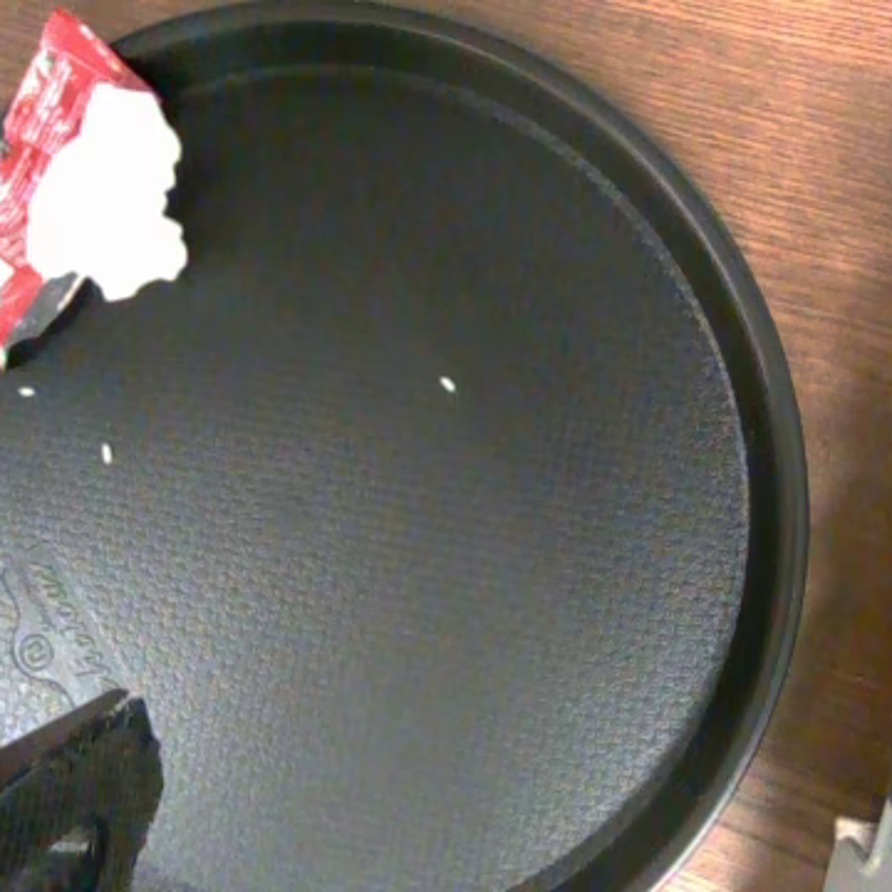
real length of the white tissue scrap seen at <100, 231> in cm? A rough figure will do. Write numbers in words. seven centimetres
dist the shallow black tray seen at <419, 558> to the white tissue scrap seen at <100, 231> in cm? A rough figure will do. Write numbers in words. sixteen centimetres
